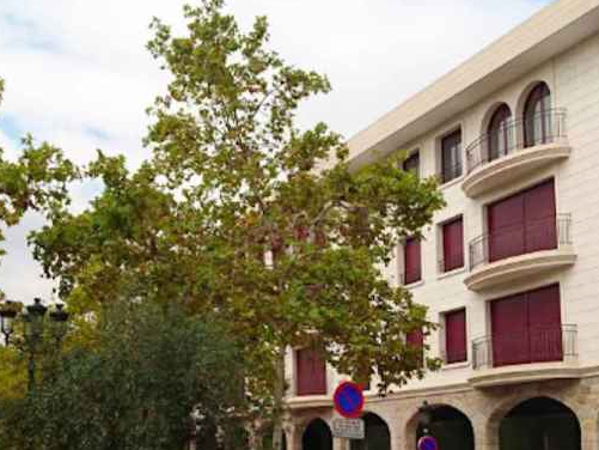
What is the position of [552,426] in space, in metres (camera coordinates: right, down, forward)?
(7.87, 6.28, 30.97)

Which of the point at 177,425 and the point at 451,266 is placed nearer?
the point at 177,425

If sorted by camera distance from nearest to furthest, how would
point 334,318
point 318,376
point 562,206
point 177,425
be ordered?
1. point 177,425
2. point 334,318
3. point 562,206
4. point 318,376

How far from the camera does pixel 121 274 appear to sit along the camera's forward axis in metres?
19.5

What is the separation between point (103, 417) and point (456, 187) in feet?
66.7

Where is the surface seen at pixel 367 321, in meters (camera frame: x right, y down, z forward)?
(1.36, 1.93, 19.79)

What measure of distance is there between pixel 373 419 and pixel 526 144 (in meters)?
13.8

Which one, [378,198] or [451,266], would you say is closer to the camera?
[378,198]

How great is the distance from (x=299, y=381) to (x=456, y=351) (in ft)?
30.4

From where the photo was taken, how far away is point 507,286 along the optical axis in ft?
93.5

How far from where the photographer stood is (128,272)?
762 inches

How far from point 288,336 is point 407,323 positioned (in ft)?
8.88

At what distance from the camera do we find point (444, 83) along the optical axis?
31035 mm

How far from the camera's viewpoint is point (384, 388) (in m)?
21.4

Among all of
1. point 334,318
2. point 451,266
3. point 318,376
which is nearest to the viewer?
point 334,318

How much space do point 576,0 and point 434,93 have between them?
20.8 ft

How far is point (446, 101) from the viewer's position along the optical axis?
99.8ft

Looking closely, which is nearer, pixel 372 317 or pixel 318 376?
pixel 372 317

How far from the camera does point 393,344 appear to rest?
20.2 m

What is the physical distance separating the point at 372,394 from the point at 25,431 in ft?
72.2

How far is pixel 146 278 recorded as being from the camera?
19.2 meters

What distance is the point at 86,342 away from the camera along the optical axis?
16.3 meters

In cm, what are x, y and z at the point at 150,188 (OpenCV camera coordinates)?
(-294, -72, 1922)
